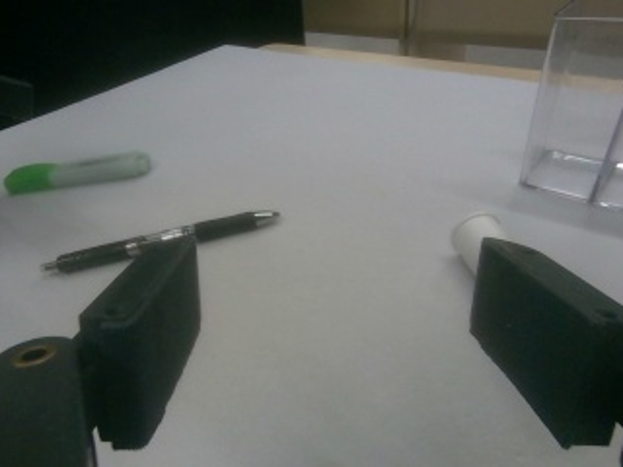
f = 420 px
Does point <69, 335> lie beyond 4 inches of the camera? yep
depth from camera for the marker near <76, 172> approximately 13.5 inches
Determine whether point <604, 277> is positioned at a distance of less than 13 inches from the camera. yep
If you measured from the camera, how much farther would point <444, 69> be than point <386, 265>? approximately 11.7 inches
